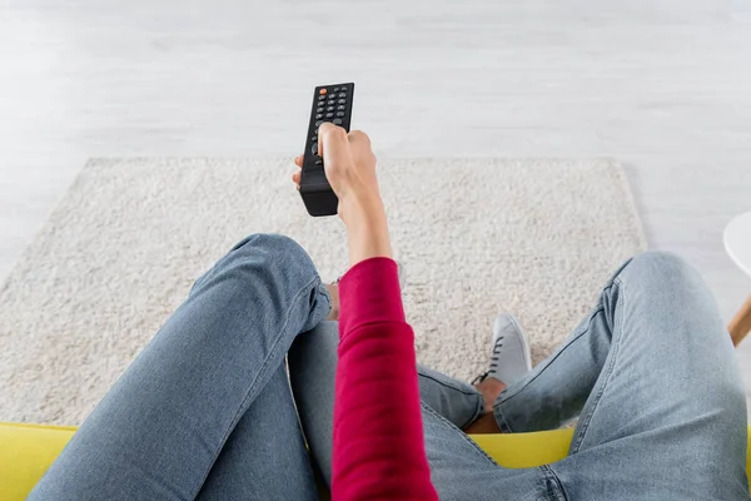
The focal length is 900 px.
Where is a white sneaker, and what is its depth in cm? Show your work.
Pixel: (508, 351)
Endpoints: (506, 385), (511, 315)
Size in the image = √((511 - 506)² + (385 - 315)²) = 70 px
Actual size ≈ 17.0 cm
Depth = focal length × actual size / size in the image = 900 × 17.0 / 70 = 218.6 cm
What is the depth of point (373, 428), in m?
1.232
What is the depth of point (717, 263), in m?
2.451
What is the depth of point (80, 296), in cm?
244.4
